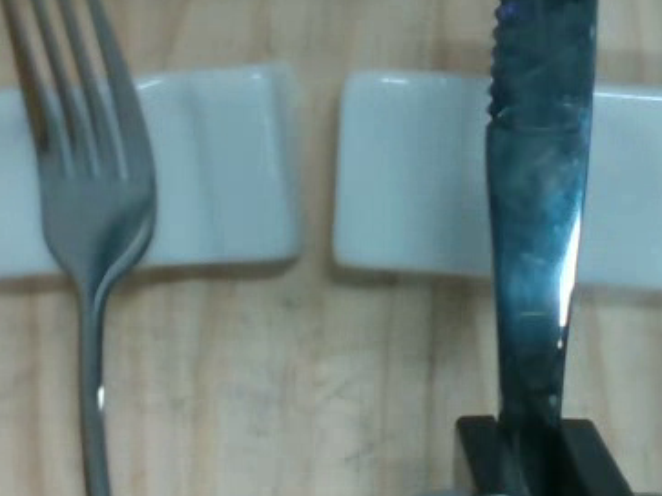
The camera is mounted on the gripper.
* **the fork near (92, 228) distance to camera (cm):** 25.9
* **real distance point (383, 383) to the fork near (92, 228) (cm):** 7.9
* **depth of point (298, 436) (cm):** 27.0
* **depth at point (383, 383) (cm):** 26.6
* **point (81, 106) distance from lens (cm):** 25.9
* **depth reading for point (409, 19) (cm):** 25.7
